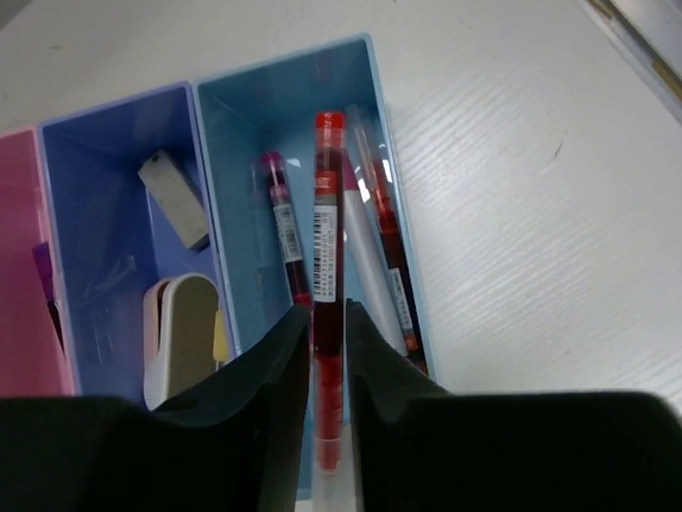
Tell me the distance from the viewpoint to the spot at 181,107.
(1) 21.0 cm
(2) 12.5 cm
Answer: (1)
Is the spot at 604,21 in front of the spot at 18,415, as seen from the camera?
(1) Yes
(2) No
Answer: (2)
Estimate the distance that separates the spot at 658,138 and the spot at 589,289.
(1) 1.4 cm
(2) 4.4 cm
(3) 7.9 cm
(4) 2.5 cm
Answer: (3)
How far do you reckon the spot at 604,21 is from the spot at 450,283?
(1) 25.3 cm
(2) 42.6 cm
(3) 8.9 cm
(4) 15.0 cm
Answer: (4)
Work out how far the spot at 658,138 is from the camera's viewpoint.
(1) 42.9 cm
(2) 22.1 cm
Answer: (2)
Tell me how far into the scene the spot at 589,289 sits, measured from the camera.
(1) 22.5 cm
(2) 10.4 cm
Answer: (1)
